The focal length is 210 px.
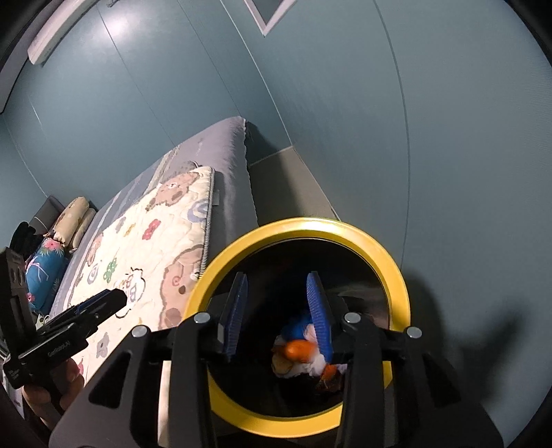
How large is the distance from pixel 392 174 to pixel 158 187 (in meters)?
0.770

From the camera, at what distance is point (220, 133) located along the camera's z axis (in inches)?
44.70

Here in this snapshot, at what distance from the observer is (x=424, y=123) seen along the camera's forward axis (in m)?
0.162

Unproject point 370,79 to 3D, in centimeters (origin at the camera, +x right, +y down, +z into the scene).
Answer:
(12.4, -19.1, 21.3)

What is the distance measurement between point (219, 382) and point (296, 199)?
109.4 cm

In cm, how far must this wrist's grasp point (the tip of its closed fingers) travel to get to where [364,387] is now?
8.7

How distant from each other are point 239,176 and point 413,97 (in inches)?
27.88

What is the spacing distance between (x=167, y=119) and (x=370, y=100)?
163.8 cm

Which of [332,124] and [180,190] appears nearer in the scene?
[332,124]

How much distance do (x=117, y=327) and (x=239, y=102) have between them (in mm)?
1584

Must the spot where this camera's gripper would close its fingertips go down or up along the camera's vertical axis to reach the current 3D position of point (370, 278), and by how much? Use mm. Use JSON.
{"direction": "down", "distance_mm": 28}

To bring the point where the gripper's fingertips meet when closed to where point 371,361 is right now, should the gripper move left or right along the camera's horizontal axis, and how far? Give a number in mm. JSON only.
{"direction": "right", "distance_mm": 32}

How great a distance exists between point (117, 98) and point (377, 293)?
1998 mm

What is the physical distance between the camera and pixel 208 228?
17.98 inches

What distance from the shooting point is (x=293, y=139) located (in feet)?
4.697

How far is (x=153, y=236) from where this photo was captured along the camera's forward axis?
504 mm

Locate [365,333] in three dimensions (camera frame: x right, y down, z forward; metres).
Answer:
(0.036, 0.044, 0.072)

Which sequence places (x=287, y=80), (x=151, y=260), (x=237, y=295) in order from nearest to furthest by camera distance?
(x=237, y=295) < (x=151, y=260) < (x=287, y=80)

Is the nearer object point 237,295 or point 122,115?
point 237,295

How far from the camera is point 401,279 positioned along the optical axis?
0.179 m

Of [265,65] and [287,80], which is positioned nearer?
[287,80]

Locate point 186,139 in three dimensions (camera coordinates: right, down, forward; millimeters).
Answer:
(-716, -669, 1484)

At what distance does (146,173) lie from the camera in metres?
1.417

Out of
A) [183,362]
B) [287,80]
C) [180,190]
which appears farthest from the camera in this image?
[287,80]

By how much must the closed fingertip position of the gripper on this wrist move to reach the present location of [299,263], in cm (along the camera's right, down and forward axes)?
(3.2, 2.3, 18.4)

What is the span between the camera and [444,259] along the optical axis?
217mm

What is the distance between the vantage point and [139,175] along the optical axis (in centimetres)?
155.1
